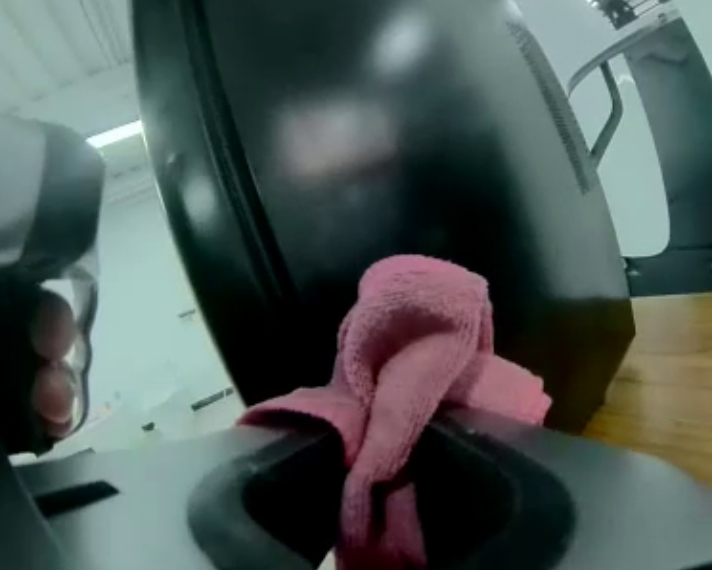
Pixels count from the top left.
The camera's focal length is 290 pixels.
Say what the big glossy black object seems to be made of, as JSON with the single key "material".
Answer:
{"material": "plastic"}
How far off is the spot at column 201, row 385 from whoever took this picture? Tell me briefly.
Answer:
Roughly 10.1 feet from the viewpoint.
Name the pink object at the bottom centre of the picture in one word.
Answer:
Cloth
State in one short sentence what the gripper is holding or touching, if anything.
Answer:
The gripper is holding a pink cloth.
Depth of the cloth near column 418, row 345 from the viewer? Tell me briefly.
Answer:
It's roughly 0.3 feet from the lens.
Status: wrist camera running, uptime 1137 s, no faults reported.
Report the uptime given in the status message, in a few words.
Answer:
1137 s uptime
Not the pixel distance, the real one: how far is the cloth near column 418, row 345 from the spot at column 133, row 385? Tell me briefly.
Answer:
Best guess: 12.6 feet.
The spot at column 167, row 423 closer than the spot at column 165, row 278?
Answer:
Yes
